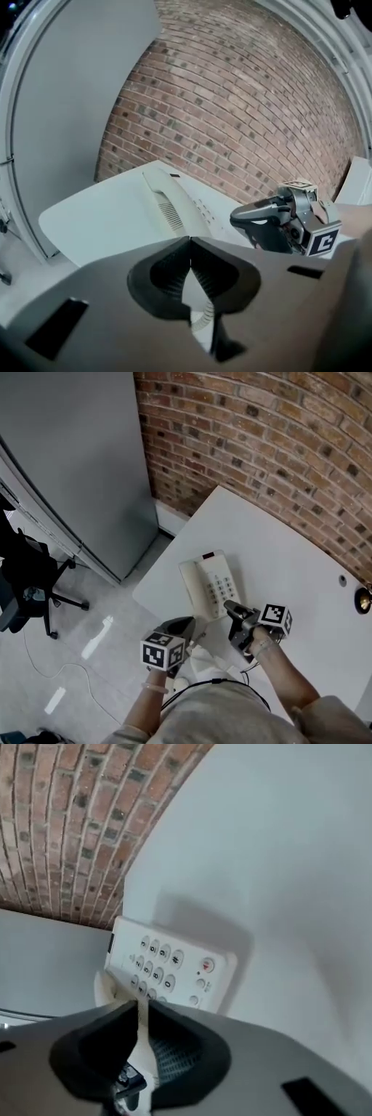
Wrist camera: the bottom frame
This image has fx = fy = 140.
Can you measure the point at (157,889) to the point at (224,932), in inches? Straight-line distance, the point at (157,889) to the point at (224,932): 7.4in.
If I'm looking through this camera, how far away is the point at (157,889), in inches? The estimated depth of the point at (157,889) from the camera is 11.6in.
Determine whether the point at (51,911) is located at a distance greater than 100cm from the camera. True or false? False.
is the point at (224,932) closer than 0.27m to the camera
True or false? True.
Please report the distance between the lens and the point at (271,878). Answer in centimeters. Along the camera's viewing axis, the point at (271,878) is 13.0cm out.
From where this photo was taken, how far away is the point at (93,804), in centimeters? Looking through the camera, the point at (93,804) is about 25.3cm away.
